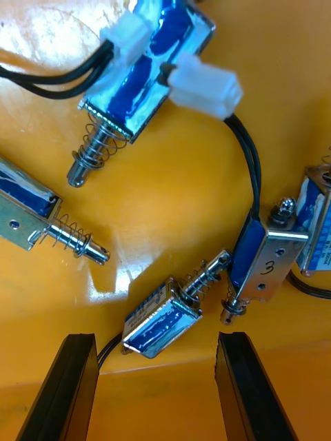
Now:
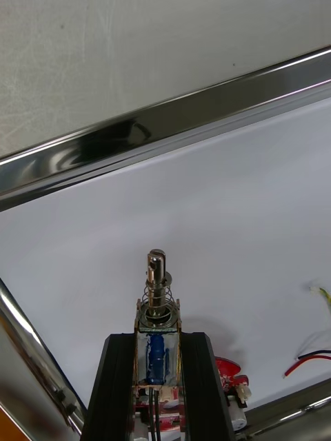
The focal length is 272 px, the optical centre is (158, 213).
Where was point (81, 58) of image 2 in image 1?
out of view
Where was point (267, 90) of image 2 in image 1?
out of view
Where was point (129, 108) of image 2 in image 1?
out of view
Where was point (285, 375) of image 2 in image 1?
out of view
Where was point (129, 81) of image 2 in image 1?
out of view
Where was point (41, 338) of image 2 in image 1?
out of view
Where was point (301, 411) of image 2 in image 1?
out of view
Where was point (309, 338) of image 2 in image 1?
out of view
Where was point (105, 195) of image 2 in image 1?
out of view
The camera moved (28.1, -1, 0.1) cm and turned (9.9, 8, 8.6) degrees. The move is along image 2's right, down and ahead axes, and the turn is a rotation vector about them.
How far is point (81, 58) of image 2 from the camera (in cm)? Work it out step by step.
Match in image 1: out of view, so can't triangulate
Estimated depth ≈ 10.9 cm
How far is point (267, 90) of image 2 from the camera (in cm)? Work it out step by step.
Match in image 1: out of view, so can't triangulate
Estimated depth ≈ 9.6 cm
